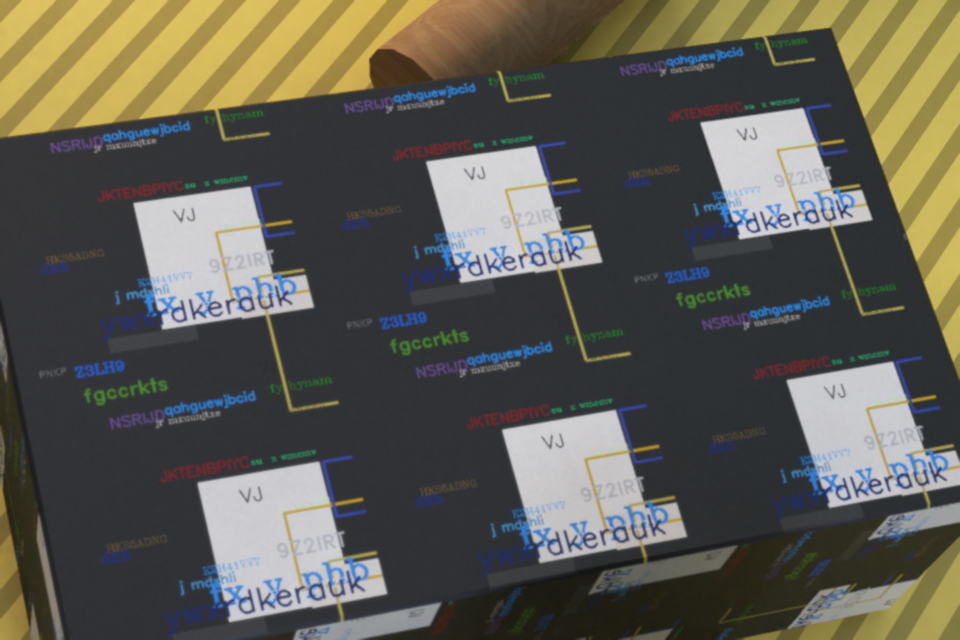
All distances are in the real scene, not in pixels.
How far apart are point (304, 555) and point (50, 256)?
0.068 metres

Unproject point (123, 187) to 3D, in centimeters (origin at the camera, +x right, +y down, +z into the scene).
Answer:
(-6.2, -2.3, 42.9)

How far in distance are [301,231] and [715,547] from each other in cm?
9.0

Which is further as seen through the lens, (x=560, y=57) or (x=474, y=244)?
(x=560, y=57)

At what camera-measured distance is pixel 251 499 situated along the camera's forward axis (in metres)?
0.408

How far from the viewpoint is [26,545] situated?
1.422 feet

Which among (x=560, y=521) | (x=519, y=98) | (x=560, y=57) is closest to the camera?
(x=560, y=521)

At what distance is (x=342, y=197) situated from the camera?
0.436 metres

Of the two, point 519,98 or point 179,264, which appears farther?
point 519,98

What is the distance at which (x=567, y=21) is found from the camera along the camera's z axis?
0.513 metres

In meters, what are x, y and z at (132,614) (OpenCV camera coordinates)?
(-0.056, 0.047, 0.396)

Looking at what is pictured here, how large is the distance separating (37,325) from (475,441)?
7.6 centimetres

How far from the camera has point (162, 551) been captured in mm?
401

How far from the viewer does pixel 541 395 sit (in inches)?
16.78

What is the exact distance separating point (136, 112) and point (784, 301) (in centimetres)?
14.6

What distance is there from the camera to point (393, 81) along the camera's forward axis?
506 millimetres

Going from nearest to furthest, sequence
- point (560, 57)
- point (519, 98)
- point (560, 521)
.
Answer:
point (560, 521), point (519, 98), point (560, 57)

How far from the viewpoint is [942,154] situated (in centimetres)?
54.0

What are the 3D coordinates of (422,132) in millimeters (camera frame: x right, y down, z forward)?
(-10, -34, 445)

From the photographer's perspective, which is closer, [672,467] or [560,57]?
[672,467]

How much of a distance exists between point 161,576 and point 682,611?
4.05 inches

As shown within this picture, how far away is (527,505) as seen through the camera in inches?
16.41

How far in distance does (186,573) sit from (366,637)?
0.034 meters
